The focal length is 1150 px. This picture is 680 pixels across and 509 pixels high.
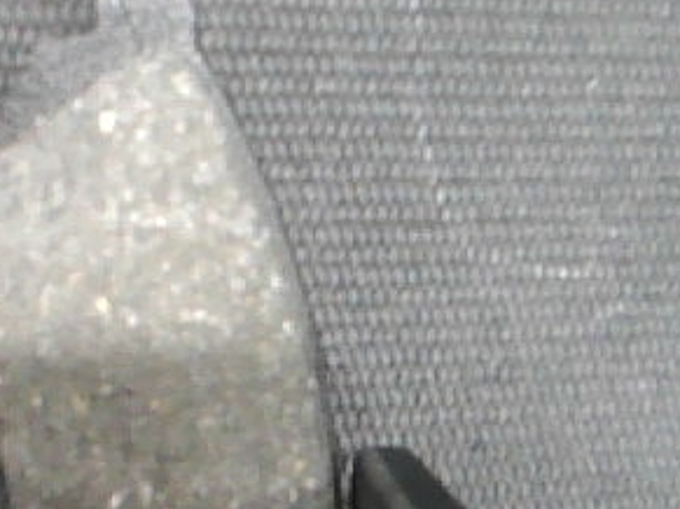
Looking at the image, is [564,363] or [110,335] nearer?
[110,335]

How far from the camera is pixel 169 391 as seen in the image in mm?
103

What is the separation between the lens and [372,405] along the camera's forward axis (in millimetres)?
143

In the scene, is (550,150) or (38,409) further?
(550,150)

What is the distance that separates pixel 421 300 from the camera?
5.69 inches

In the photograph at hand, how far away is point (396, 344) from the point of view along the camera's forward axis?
14.4cm

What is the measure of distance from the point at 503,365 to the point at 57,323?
0.07m

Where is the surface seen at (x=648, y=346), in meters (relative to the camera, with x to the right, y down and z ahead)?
(0.039, 0.012, 0.157)

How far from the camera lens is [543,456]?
15.3 cm

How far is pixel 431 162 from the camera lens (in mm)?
144

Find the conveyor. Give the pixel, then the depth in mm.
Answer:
(678, 87), 155 mm

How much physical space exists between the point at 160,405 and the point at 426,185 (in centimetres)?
5.3

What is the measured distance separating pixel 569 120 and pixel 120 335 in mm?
72

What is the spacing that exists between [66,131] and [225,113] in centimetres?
1.5

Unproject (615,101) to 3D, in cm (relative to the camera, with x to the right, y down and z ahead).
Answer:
(3.4, -1.9, 15.2)

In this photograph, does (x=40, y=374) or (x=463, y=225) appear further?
(x=463, y=225)

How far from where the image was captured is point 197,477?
0.10 m

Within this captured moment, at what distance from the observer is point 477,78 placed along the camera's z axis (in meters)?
0.14
